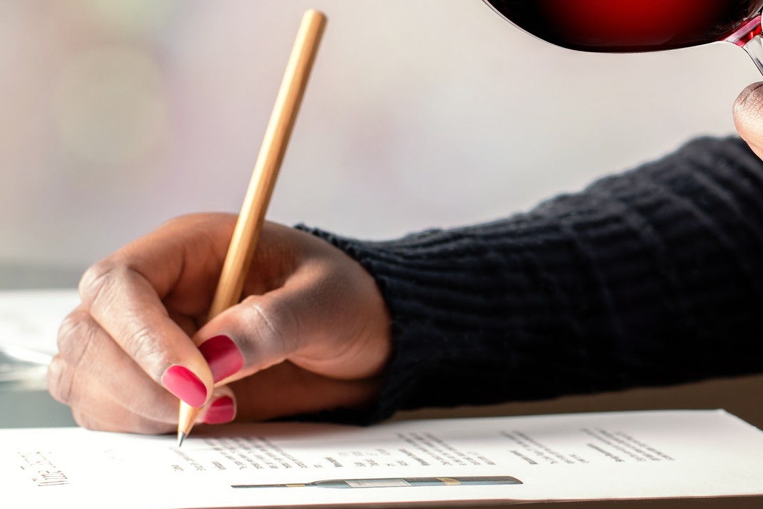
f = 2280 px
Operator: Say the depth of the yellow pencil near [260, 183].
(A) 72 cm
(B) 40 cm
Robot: A
